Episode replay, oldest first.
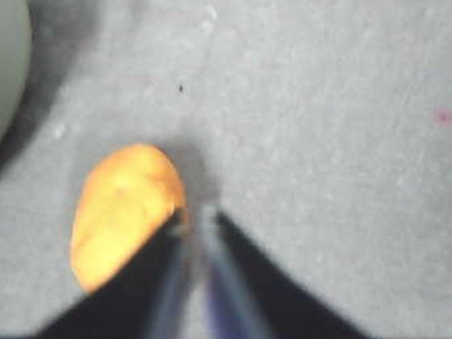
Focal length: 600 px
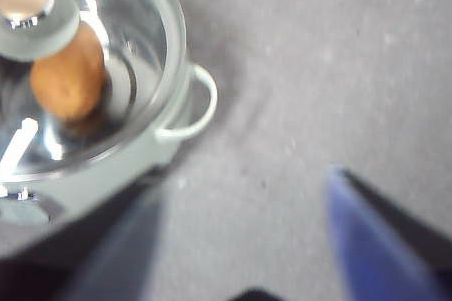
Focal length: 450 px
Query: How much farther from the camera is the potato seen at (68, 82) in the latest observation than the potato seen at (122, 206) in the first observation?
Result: 0.093 metres.
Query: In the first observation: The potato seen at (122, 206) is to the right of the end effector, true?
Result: No.
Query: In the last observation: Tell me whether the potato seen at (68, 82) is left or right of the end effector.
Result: Left.
